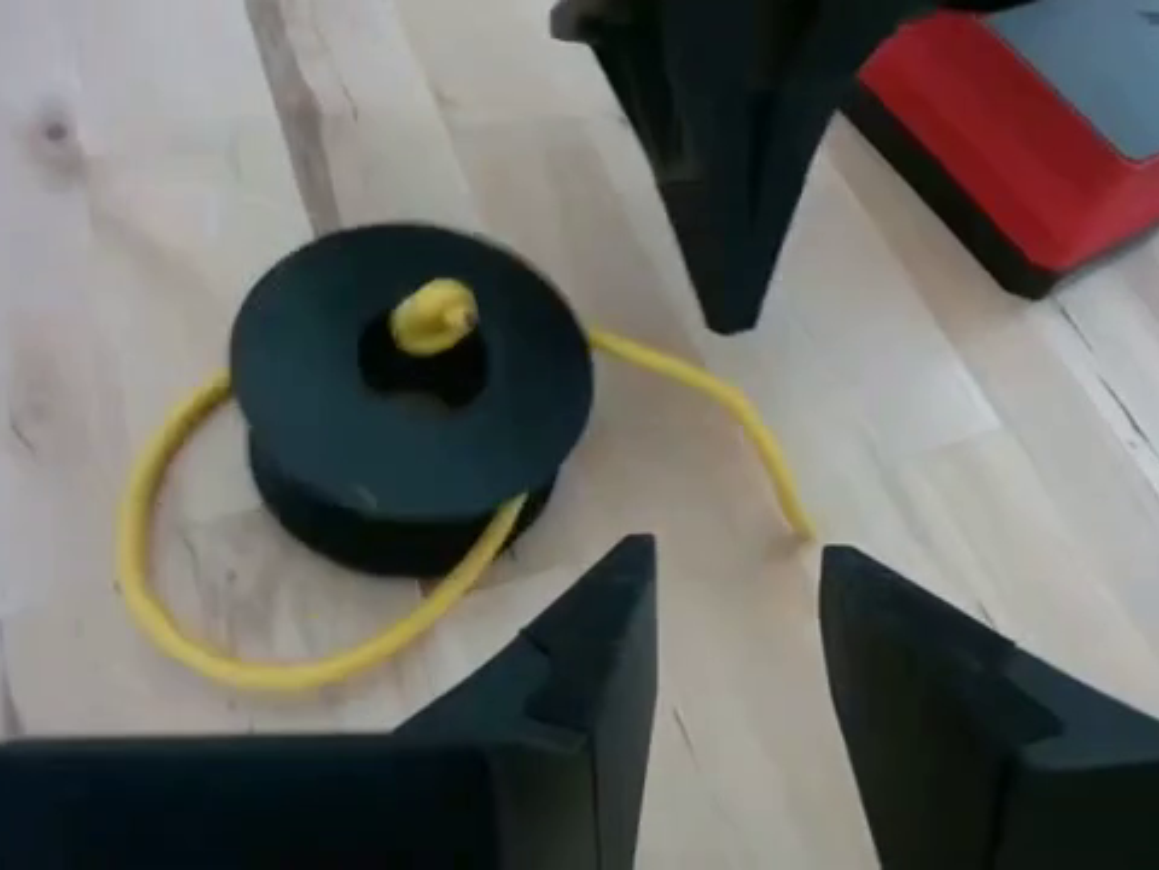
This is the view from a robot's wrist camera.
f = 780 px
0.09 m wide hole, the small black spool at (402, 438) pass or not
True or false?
true
